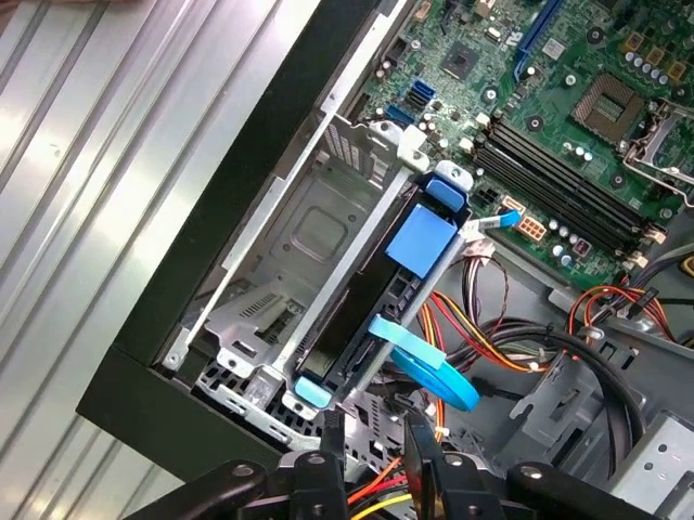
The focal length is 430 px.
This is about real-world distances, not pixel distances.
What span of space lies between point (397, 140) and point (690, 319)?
0.997ft

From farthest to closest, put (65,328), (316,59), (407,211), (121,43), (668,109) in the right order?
(65,328), (121,43), (668,109), (407,211), (316,59)

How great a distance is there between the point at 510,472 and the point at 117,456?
1.227 ft

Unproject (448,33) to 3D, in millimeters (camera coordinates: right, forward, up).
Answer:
(74, 310, 170)

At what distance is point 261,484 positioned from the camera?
10.0 cm

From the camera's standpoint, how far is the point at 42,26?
339mm

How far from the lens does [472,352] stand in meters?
0.283

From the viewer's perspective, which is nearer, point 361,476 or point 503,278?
point 361,476

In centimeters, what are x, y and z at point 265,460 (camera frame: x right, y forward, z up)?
(-3.4, 17.9, -8.2)

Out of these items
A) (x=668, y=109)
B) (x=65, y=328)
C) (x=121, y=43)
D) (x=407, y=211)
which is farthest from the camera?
(x=65, y=328)

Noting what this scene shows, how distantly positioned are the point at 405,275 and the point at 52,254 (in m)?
0.318

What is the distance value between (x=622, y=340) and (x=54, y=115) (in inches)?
18.16

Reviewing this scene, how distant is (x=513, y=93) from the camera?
31.3 cm

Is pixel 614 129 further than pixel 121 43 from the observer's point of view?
No

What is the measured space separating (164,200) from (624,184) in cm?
35.6

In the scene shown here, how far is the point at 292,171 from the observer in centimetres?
17.4

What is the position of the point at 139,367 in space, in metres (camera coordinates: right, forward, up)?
(-0.087, 0.178, -0.043)

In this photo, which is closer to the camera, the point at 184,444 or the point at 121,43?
the point at 184,444

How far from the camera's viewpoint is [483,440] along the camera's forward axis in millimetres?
350

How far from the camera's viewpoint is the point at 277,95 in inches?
6.56

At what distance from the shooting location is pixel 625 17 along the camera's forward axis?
305mm

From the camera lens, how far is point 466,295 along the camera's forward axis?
30.8cm

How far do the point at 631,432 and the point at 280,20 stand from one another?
0.365m
